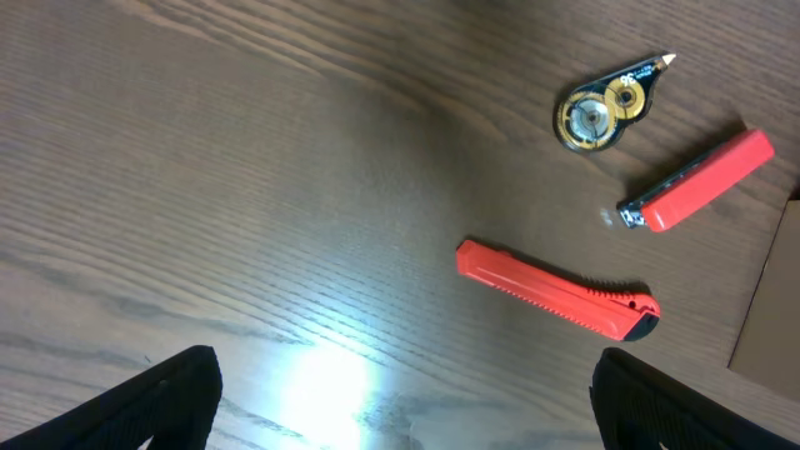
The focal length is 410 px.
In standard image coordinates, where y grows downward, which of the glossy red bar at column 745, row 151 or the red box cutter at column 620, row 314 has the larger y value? The red box cutter.
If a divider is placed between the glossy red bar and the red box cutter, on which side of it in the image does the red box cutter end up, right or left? Left.
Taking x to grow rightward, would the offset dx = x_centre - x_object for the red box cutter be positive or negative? Negative.
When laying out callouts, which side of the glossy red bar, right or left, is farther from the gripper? Right.
